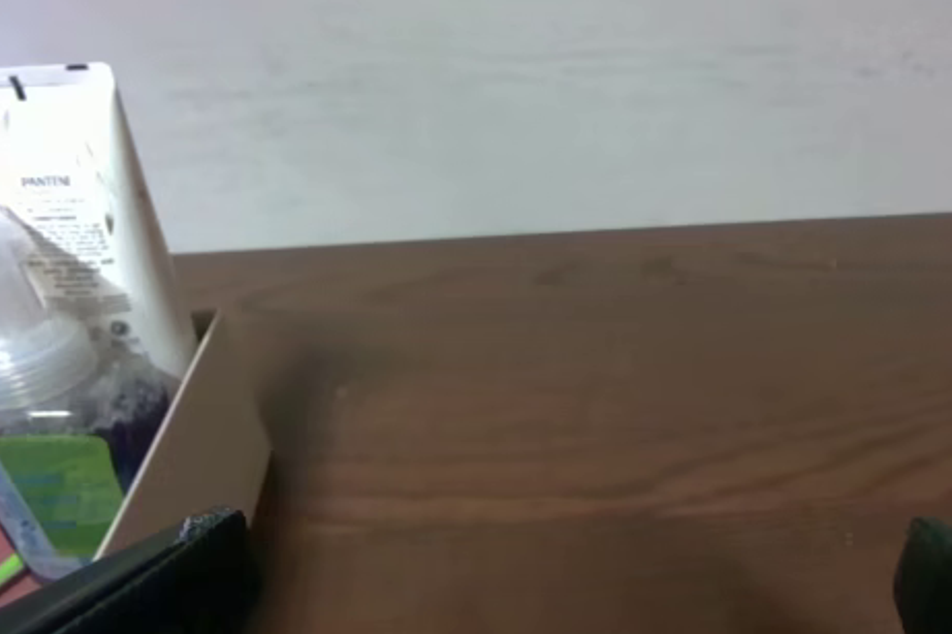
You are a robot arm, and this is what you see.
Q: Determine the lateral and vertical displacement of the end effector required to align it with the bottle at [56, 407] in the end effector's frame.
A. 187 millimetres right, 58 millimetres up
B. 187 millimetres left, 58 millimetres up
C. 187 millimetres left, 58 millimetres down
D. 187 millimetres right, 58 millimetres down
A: C. 187 millimetres left, 58 millimetres down
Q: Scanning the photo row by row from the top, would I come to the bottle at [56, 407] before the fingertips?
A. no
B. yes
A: B. yes
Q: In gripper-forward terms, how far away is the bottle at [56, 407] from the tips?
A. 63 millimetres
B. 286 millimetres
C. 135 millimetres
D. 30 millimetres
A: C. 135 millimetres
